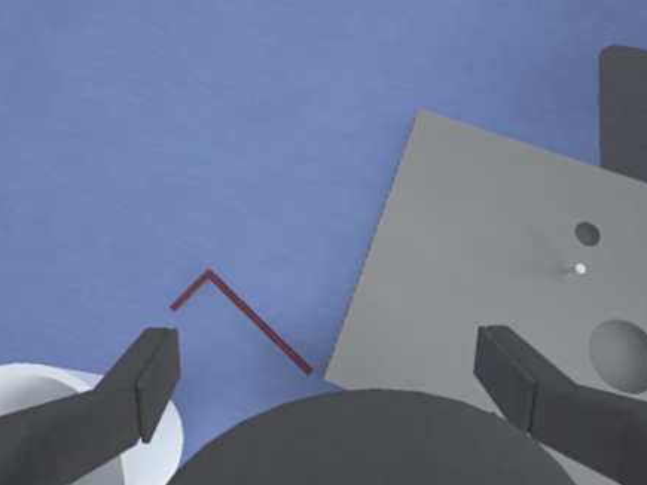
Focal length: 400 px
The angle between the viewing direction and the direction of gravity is 14°.
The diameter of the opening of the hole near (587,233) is 15 millimeters.
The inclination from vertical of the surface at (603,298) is 90°.
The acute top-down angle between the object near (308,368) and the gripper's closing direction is 43°.
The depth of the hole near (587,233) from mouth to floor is 7 millimeters.
